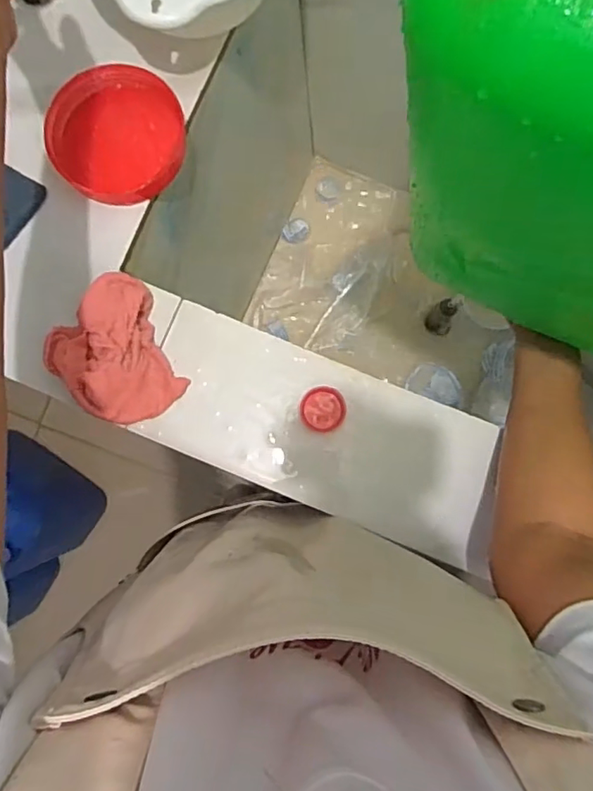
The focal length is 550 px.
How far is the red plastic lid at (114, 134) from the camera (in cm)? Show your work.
Endpoints: (43, 134), (185, 134)
Physical span ≈ 13.0 cm
Apparent span = 185 - 43 = 142 px
Distance = focal length · physical span / apparent span = 550 · 13.0 / 142 = 50.4 cm
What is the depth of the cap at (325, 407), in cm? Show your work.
Endpoints: (322, 386), (322, 433)
Physical span ≈ 4.2 cm
Apparent span = 433 - 386 = 47 px
Distance = focal length · physical span / apparent span = 550 · 4.2 / 47 = 49.1 cm
